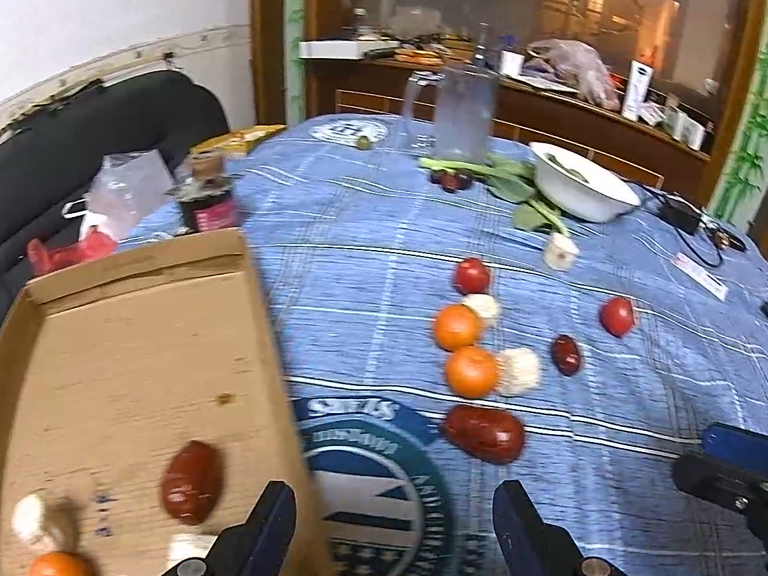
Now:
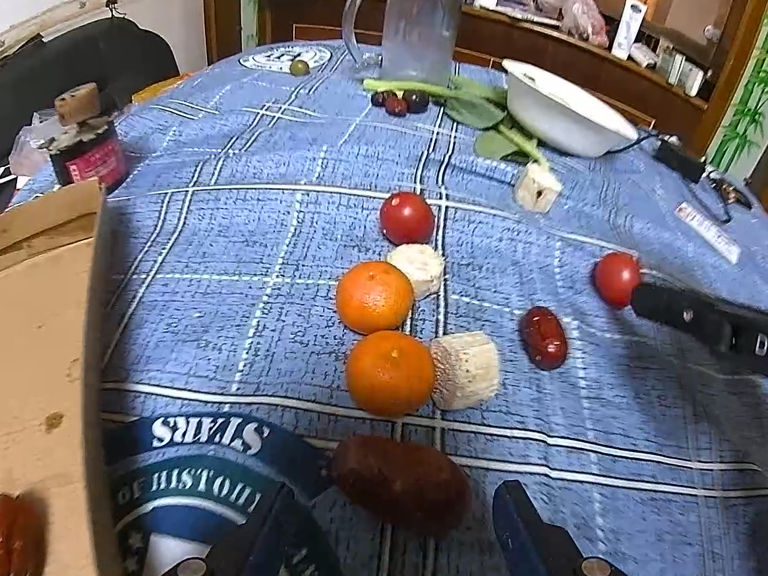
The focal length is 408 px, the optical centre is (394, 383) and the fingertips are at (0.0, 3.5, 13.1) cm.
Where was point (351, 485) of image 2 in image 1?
[451, 439]
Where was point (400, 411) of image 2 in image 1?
[478, 397]
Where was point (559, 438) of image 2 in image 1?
[578, 416]
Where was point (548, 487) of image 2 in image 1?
[572, 444]
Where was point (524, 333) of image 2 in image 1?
[552, 353]
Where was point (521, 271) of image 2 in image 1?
[549, 312]
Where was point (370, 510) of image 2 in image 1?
[465, 453]
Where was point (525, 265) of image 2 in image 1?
[552, 308]
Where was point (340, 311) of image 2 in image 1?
[437, 337]
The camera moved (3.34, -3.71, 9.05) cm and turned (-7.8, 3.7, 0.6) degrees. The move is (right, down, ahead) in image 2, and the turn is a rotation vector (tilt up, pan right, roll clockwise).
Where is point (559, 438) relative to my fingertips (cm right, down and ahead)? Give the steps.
Match in image 1: (578, 416)
Lens distortion: small
With the camera's turn undone = (578, 416) rotated by (7.8, -3.7, -0.6) degrees = (547, 358)
Parallax in y = 358 - 438 = -80 px
Pixels from centre = 358 - 383 = -25 px
Depth = (focal length * move down - pixels from centre * move ahead) / parallax = (408 * (-3.71) - (-25) * 9.05) / (-80) = (-1513.68 - (-226.25)) / (-80) = -1287.43 / (-80) = 16.1 cm
Right of the camera ~ 6.9 cm
Down from the camera ~ 2.3 cm
From the fingertips = (right, down, depth) - fingertips = (6.9, 2.3, 16.1) - (0.0, 3.5, 13.1) = (6.9, -1.2, 3.0) cm
If I closed now, would that point be between the fingertips? no
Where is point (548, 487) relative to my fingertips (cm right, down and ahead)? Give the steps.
Match in image 1: (572, 444)
Lens distortion: small
With the camera's turn undone = (572, 444) rotated by (7.8, -3.7, -0.6) degrees = (540, 386)
Parallax in y = 386 - 487 = -101 px
Pixels from centre = 386 - 383 = 3 px
Depth = (focal length * move down - pixels from centre * move ahead) / parallax = (408 * (-3.71) - 3 * 9.05) / (-101) = (-1513.68 - 27.15) / (-101) = -1540.83 / (-101) = 15.3 cm
Right of the camera ~ 6.2 cm
Down from the camera ~ 4.2 cm
From the fingertips = (right, down, depth) - fingertips = (6.2, 4.2, 15.3) - (0.0, 3.5, 13.1) = (6.2, 0.7, 2.2) cm
If I closed now, would that point be between the fingertips? no
